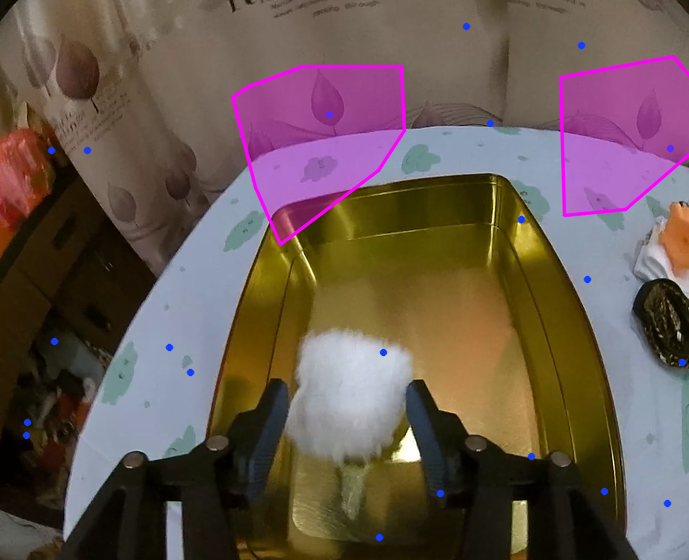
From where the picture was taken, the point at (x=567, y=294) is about 114 millimetres away.
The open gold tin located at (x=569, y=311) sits 113 millimetres from the camera.
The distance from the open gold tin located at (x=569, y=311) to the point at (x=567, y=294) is 8 millimetres.
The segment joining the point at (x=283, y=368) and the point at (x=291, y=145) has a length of 384 millimetres.
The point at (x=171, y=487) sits 57 millimetres from the camera.
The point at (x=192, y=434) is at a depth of 163 millimetres.
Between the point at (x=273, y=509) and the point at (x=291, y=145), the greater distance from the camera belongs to the point at (x=291, y=145).
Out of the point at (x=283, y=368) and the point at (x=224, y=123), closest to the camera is the point at (x=283, y=368).
